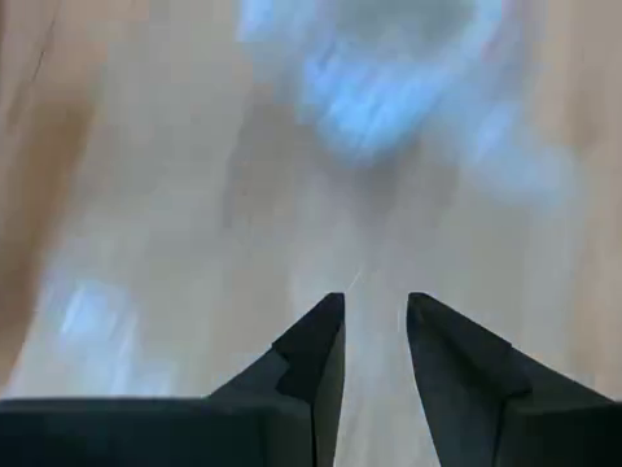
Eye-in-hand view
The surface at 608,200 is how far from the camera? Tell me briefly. 27.0cm, roughly.
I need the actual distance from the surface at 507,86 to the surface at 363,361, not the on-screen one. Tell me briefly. roughly 20.8cm
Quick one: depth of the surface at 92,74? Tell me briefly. Its depth is about 26.2cm.
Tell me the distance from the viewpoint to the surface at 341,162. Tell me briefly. Depth: 26.2cm.
